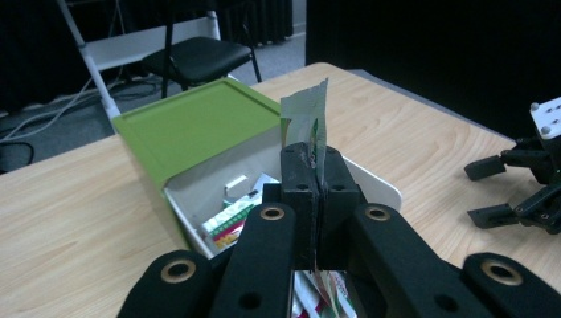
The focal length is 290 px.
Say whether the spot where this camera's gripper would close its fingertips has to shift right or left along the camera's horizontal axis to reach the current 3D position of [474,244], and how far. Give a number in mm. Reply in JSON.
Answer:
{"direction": "right", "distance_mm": 196}

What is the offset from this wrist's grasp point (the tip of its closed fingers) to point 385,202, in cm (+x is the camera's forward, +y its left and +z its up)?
(11.1, -7.3, -2.6)

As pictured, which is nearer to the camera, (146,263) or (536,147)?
(146,263)

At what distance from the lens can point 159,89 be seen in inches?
74.42

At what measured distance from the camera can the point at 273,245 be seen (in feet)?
0.203

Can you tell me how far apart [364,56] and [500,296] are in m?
1.164

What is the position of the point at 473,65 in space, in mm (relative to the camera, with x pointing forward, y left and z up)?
(713, -481, 234)

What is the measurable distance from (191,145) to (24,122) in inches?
77.77

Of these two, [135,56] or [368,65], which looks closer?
[368,65]

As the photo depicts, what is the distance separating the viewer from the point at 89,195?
37.3 cm

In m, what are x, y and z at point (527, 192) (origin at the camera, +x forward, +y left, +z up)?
(0.355, -0.307, -0.042)

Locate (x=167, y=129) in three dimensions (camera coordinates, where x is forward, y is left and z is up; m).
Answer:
(0.265, 0.105, 0.028)

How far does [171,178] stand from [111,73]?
202.9 cm

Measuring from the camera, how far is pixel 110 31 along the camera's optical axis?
5.611 ft

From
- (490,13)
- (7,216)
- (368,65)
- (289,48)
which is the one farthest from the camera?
(289,48)

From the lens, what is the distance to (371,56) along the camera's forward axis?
41.65 inches

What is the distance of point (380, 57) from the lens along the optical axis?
1.013 m

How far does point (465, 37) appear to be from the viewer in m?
0.712

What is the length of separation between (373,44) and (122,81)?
166.0cm

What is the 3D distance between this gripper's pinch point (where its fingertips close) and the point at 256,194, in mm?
166

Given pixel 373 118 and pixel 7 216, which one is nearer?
pixel 7 216

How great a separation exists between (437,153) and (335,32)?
108.6 cm

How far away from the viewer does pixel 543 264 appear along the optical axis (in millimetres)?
284

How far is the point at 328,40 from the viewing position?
141.8 centimetres

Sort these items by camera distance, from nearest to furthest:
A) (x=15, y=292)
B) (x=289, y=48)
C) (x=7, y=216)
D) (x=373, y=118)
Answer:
(x=15, y=292)
(x=7, y=216)
(x=373, y=118)
(x=289, y=48)

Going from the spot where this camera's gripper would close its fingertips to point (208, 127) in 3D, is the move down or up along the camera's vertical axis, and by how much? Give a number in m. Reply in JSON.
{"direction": "up", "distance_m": 0.036}

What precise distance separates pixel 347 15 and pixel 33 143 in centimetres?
169.1
